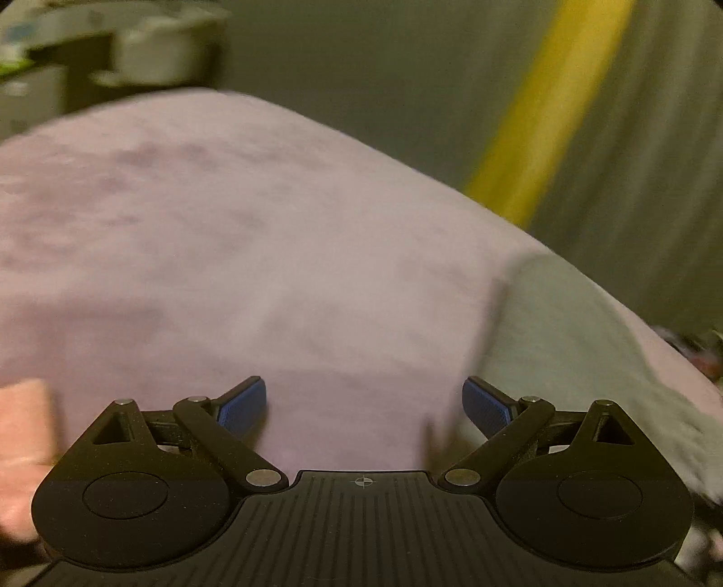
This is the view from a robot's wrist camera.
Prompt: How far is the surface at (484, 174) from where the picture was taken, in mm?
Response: That's 1132 millimetres.

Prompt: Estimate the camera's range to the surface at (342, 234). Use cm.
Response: I'd say 31.2 centimetres.

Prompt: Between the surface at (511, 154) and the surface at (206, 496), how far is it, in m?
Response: Best guess: 1.273 metres.

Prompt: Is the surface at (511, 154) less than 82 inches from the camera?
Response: yes

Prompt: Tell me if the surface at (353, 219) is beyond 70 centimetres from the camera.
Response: no

